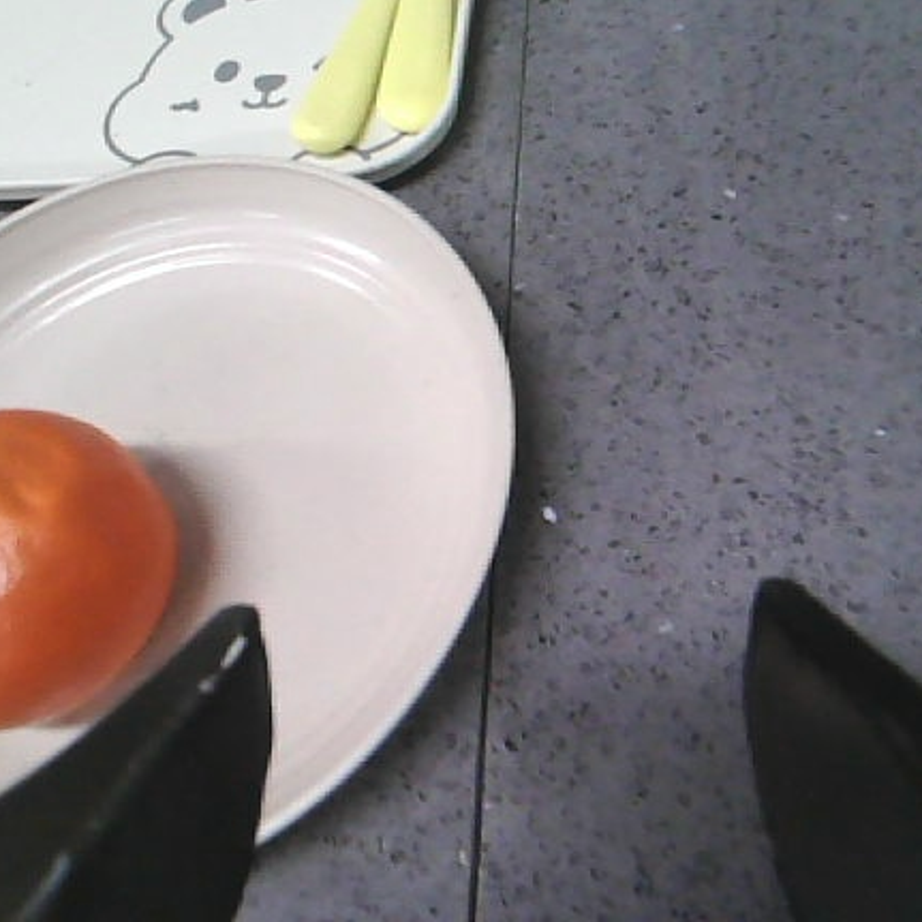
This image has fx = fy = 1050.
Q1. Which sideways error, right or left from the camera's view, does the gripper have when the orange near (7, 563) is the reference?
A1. Right.

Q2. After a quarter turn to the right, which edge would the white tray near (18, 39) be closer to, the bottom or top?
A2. Top.

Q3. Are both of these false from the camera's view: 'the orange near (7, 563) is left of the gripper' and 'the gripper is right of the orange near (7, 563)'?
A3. No.

